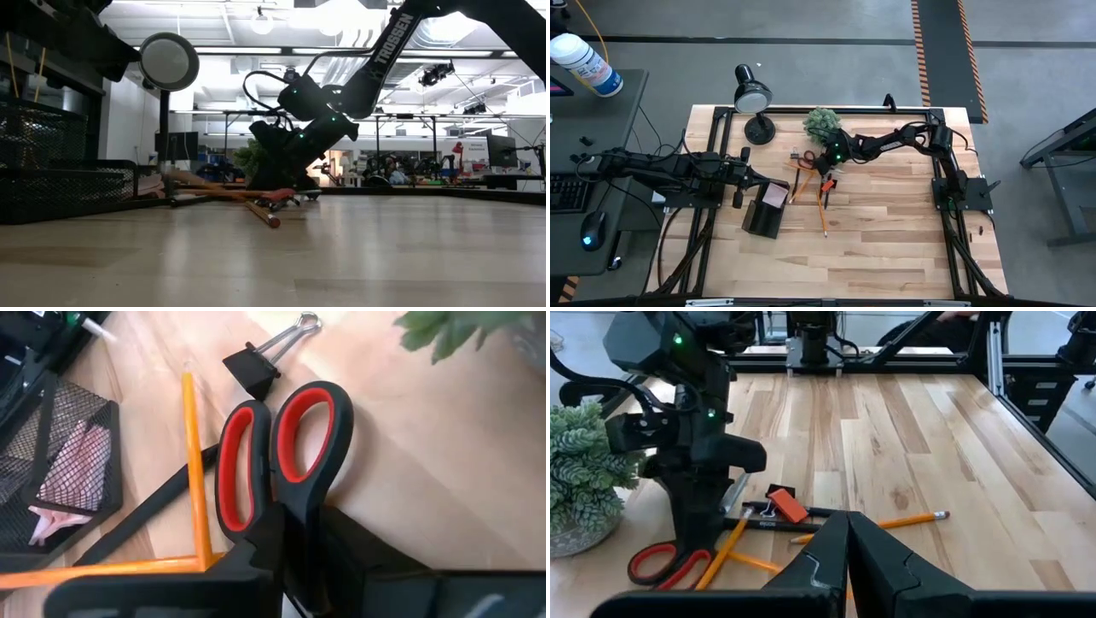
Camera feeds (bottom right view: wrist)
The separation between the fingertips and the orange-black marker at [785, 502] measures 10 inches.
